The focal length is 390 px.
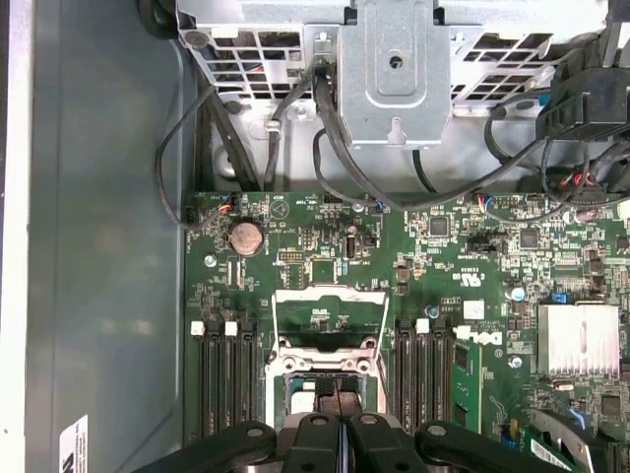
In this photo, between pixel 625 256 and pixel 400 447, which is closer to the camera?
pixel 400 447

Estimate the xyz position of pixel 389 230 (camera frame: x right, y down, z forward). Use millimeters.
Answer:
(49, -7, 251)

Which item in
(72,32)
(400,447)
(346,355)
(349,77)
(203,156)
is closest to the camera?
(400,447)

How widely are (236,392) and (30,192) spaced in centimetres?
18.0

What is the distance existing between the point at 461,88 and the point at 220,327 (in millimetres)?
208

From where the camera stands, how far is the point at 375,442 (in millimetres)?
99

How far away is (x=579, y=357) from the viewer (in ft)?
0.776

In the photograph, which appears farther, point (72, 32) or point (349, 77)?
point (349, 77)

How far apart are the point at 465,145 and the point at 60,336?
0.252 meters

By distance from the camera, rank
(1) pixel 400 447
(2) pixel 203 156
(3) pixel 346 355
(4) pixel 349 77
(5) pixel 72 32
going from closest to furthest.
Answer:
(1) pixel 400 447 → (5) pixel 72 32 → (4) pixel 349 77 → (3) pixel 346 355 → (2) pixel 203 156

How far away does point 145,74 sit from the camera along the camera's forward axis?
197 mm

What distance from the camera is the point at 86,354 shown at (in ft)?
0.483

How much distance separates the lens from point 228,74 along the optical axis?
224 mm

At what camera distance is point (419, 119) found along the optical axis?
17.0cm

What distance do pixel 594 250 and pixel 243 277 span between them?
0.225 m

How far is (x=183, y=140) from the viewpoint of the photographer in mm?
248

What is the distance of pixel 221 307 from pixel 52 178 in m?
0.142

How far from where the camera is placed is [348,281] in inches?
9.85

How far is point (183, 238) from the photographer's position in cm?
25.1

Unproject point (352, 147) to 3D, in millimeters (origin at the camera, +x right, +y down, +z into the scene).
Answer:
(18, -42, 177)

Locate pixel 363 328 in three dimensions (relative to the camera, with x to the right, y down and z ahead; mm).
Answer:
(33, 56, 249)

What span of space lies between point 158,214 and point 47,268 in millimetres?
94
